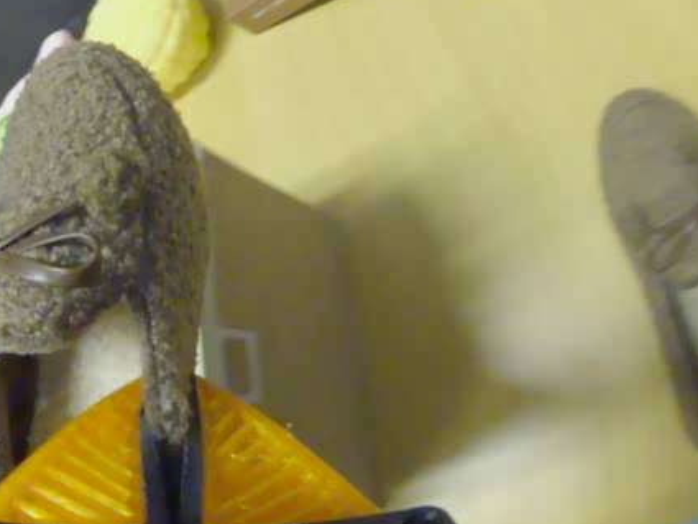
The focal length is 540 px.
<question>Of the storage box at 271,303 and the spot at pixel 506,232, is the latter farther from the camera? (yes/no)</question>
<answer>yes</answer>
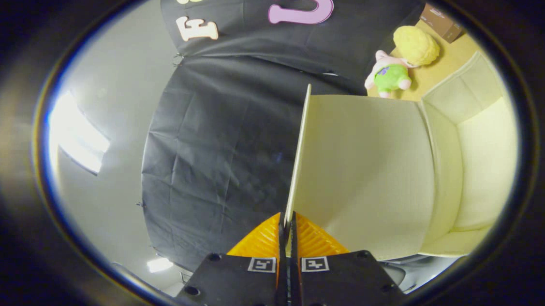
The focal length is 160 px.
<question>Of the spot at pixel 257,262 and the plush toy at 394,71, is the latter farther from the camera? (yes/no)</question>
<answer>yes</answer>
